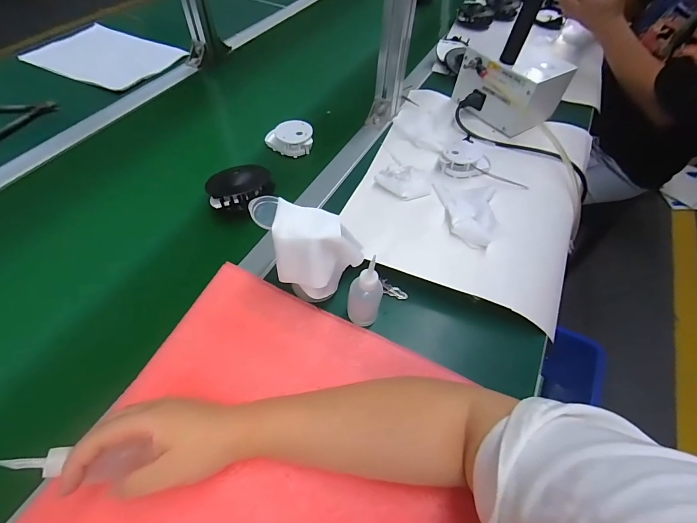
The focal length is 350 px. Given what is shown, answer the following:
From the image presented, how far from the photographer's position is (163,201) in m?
0.804

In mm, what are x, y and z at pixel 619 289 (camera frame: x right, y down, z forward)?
(1077, 111, 1407)

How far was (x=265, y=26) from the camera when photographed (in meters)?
0.878

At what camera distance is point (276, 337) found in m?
0.408

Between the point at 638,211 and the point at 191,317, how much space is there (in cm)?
142.3

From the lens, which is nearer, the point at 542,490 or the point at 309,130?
the point at 542,490

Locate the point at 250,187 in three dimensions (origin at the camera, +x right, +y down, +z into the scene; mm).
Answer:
(-141, -106, 511)

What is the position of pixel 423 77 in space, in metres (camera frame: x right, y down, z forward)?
(0.173, -0.422, 0.811)

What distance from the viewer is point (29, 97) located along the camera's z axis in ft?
2.176

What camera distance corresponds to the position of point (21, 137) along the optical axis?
63.0 centimetres

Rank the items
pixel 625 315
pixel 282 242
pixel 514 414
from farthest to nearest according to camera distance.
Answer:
pixel 625 315 → pixel 282 242 → pixel 514 414

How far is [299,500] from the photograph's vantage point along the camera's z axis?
0.314 metres

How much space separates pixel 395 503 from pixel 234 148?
2.730 ft

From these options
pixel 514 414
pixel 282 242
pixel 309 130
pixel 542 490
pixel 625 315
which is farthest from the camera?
pixel 625 315

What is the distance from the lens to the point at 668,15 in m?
0.688

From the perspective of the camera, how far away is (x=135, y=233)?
2.559 ft

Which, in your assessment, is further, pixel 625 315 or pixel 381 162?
pixel 625 315

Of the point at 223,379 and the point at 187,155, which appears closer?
the point at 223,379

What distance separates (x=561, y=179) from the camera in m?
0.543

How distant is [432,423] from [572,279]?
4.436ft

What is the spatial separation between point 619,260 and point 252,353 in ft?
4.922

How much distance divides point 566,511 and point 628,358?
166.1 cm

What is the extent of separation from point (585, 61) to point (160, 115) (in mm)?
956
